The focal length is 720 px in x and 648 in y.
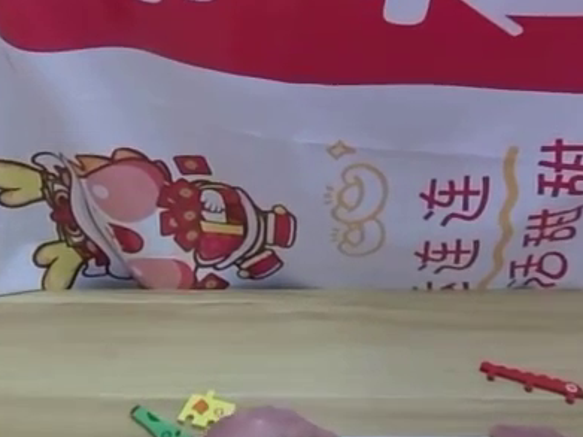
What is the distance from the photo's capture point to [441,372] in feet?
2.402

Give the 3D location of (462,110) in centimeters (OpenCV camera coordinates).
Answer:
(15.5, -10.9, 64.4)

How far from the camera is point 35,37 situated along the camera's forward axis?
2.062ft

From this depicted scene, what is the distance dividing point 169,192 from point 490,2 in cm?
39.3

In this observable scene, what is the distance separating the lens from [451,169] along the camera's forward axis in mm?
693

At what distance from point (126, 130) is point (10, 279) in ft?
0.920

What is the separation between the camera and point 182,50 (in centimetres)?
61.4

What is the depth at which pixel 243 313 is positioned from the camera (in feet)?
2.668

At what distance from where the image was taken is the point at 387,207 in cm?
73.0

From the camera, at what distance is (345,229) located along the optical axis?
29.59 inches

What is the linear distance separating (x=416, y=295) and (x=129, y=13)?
0.461 m

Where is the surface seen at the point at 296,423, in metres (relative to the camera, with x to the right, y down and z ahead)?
(0.004, 0.178, 0.573)

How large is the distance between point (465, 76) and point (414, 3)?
0.089m

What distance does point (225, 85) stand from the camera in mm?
634

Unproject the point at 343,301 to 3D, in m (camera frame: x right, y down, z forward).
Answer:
(0.060, 0.104, 0.818)

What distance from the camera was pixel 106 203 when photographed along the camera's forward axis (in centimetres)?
74.9
